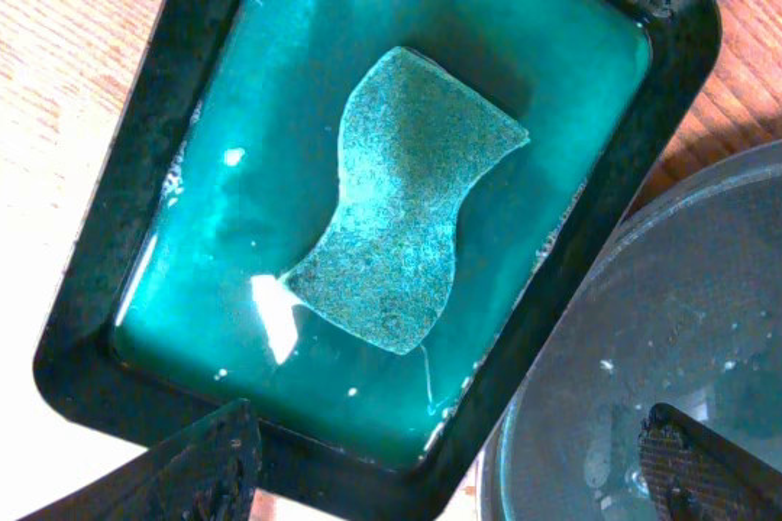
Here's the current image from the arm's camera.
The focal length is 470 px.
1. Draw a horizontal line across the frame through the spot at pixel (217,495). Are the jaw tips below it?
no
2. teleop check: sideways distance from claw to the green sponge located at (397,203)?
2.5 centimeters to the left
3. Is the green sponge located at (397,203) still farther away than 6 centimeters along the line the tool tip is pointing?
yes
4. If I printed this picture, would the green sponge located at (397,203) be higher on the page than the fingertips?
yes
